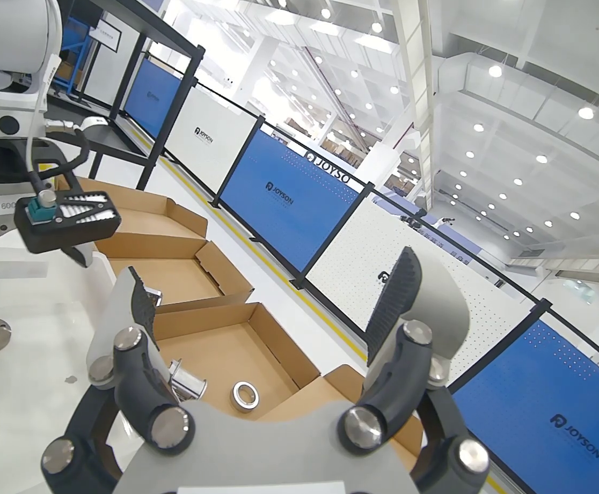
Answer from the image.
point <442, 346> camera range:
3.3 inches
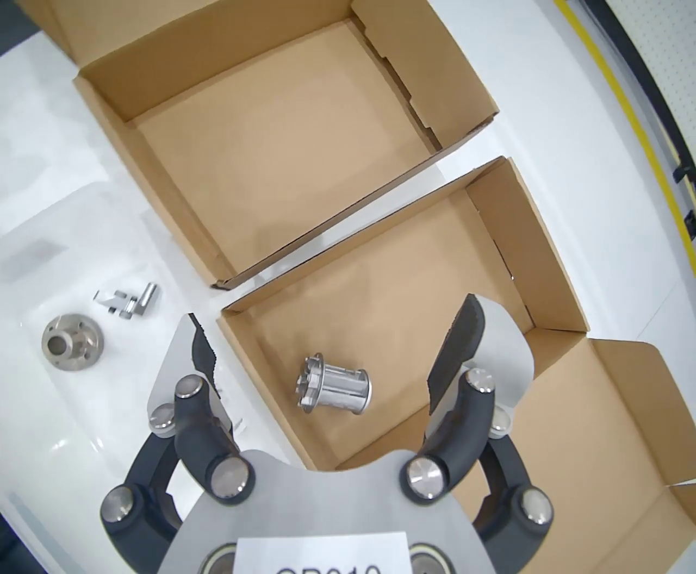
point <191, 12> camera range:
8.2 inches
